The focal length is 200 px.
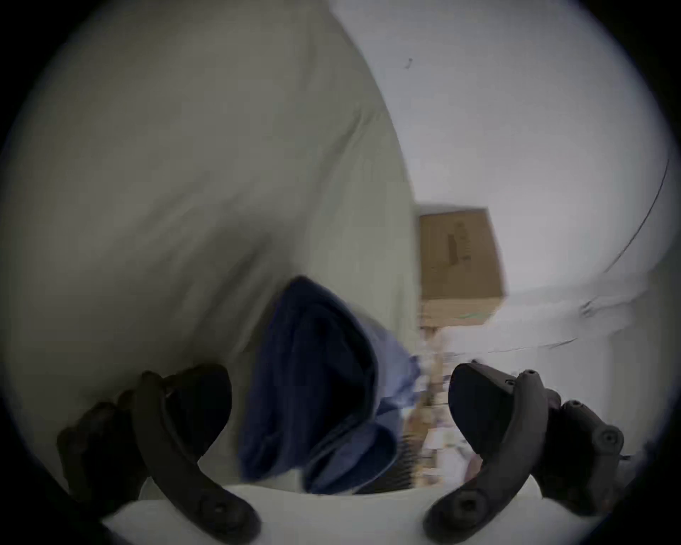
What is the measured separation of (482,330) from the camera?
2288 millimetres

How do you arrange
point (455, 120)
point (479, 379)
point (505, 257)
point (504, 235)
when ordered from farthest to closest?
point (505, 257)
point (504, 235)
point (455, 120)
point (479, 379)

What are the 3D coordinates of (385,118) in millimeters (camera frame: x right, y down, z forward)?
(142, -498, 515)

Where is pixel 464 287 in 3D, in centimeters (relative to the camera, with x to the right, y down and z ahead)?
(63.7, 7.3, 91.4)

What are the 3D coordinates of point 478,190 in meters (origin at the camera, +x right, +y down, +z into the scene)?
(0.817, -0.496, 0.953)

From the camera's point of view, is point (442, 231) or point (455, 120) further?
point (442, 231)

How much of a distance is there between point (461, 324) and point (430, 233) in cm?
67.0

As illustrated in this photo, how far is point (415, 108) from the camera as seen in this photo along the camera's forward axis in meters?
0.649

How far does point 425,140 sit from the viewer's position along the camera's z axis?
0.784 m

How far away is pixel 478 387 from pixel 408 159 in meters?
1.097

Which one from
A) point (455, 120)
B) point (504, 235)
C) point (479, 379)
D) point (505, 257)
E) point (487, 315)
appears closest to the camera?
point (479, 379)

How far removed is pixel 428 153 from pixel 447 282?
0.681 meters

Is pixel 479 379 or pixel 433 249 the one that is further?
pixel 433 249

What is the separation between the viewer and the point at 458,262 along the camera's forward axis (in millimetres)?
986

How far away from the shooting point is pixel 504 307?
6.932ft

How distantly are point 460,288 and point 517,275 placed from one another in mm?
1503

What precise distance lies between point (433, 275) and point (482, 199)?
0.610m

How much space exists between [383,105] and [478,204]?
2.879ft

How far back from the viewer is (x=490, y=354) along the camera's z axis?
211.7 centimetres

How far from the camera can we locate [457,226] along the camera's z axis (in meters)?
1.086

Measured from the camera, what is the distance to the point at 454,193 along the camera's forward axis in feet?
3.371

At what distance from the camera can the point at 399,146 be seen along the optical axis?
0.751 m
